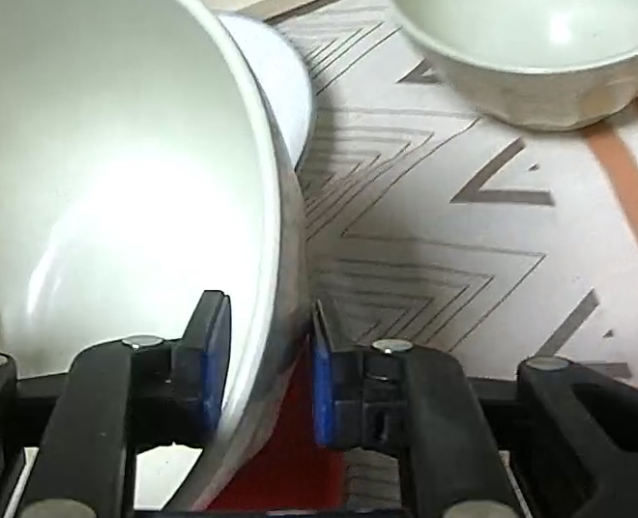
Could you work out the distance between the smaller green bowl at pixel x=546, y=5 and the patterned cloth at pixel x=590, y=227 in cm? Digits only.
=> 13.5
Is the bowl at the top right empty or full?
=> The part of its inside that is visible looks empty.
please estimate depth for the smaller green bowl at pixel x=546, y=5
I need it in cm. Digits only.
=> 35.8
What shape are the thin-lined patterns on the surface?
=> They are nested triangles.
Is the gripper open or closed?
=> The gripper is open, with its jaws on either side of the large bowl's rim.
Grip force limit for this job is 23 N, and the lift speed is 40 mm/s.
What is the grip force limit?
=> The grip force limit is 23 N.
